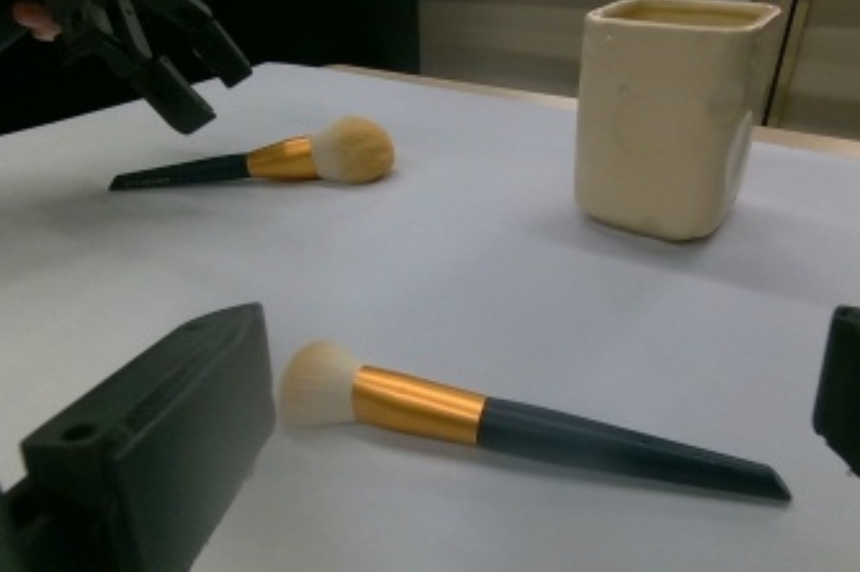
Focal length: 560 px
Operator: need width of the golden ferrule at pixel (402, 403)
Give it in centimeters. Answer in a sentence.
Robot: The true width of the golden ferrule at pixel (402, 403) is 1.8 cm.
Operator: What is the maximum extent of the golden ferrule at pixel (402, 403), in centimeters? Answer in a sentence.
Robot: At full length, the golden ferrule at pixel (402, 403) measures close to 4.4 cm.
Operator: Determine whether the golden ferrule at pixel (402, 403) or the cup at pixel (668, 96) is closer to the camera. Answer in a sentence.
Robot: Comparing how far the golden ferrule at pixel (402, 403) and the cup at pixel (668, 96) are from the camera, the nearer is the golden ferrule.
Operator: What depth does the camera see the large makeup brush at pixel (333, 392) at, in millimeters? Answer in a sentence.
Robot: Along the camera's viewing axis, the large makeup brush at pixel (333, 392) is 194 mm out.
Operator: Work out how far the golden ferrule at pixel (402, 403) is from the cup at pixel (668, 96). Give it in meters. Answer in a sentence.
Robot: The actual distance between the golden ferrule at pixel (402, 403) and the cup at pixel (668, 96) is close to 0.182 m.
